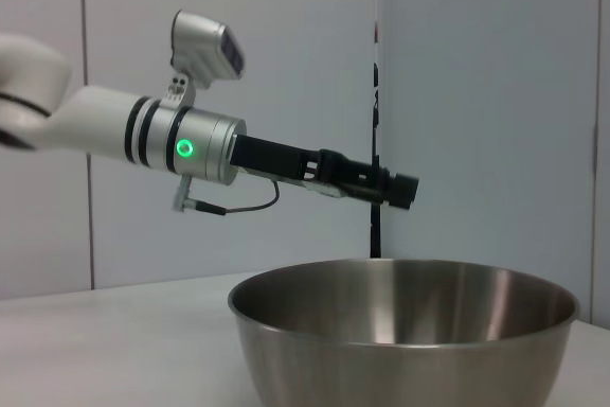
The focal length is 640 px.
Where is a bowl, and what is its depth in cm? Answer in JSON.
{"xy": [365, 350], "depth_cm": 31.7}
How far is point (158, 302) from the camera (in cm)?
76.4
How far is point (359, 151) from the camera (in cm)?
100.0
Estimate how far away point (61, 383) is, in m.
0.51
